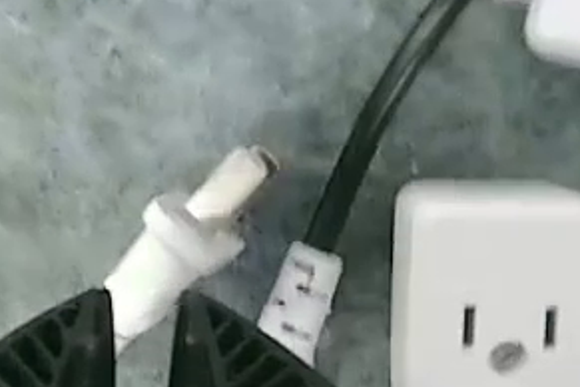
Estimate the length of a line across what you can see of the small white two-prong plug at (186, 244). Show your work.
Real size ≈ 1.7 cm
Opposite edges: (150, 204), (213, 274)
Size in pixels = √((213 − 150)² + (274 − 204)²) = 94 px
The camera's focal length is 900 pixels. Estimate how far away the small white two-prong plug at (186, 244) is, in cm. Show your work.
Depth = focal length × real size ÷ size in pixels = 900 × 1.7 ÷ 94 = 16.3 cm
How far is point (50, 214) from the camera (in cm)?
17.3
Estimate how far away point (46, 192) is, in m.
0.173
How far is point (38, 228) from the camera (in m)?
0.173
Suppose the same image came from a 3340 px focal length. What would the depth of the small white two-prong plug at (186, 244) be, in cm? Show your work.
Depth = focal length × real size ÷ size in pixels = 3340 × 1.7 ÷ 94 = 60.4 cm
